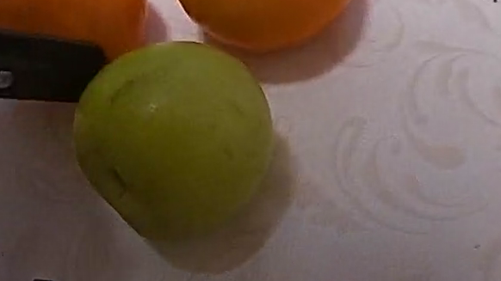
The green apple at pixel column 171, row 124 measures 4.9 cm across.
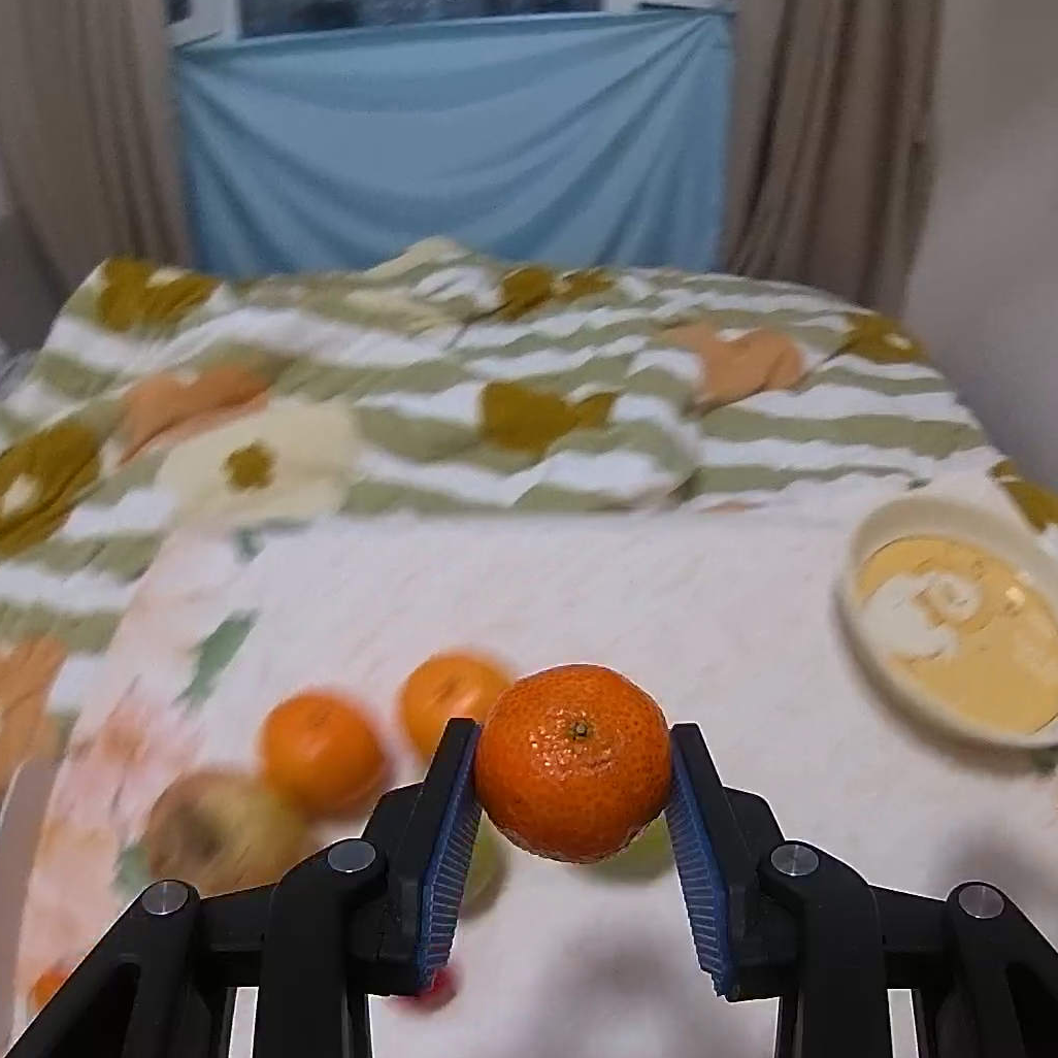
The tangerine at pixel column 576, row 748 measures 3.3 cm across.
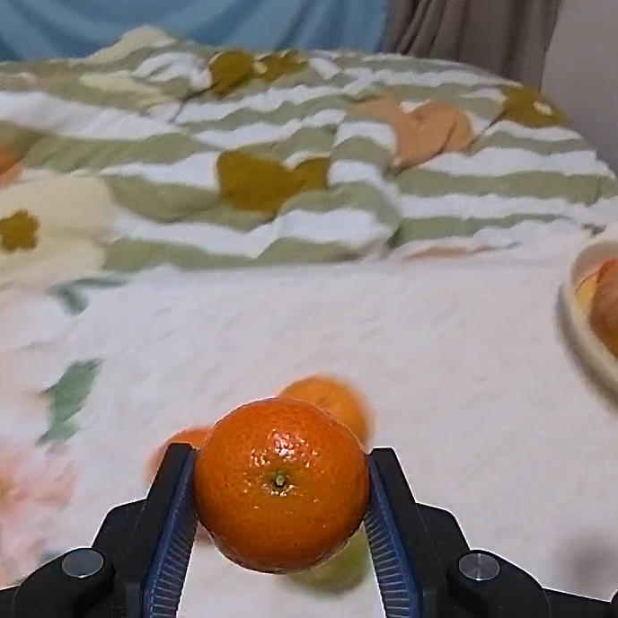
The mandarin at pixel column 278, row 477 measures 3.4 cm across.
